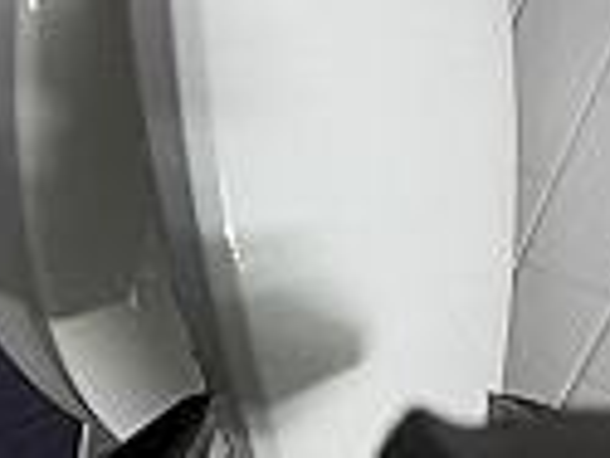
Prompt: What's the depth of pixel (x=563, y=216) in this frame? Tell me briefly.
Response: In this image, the depth of pixel (x=563, y=216) is roughly 16.3 inches.

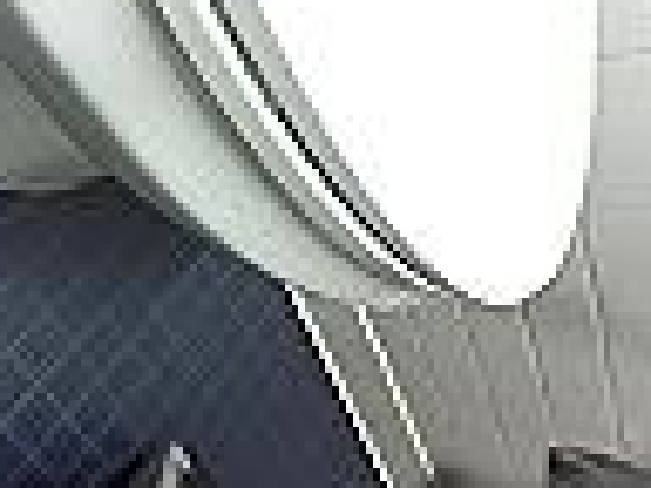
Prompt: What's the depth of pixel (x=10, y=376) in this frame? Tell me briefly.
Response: In this image, the depth of pixel (x=10, y=376) is roughly 21.9 inches.

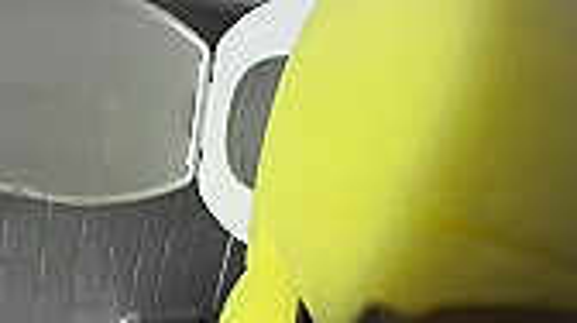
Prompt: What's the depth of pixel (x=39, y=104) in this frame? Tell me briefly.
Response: In this image, the depth of pixel (x=39, y=104) is roughly 18.6 inches.

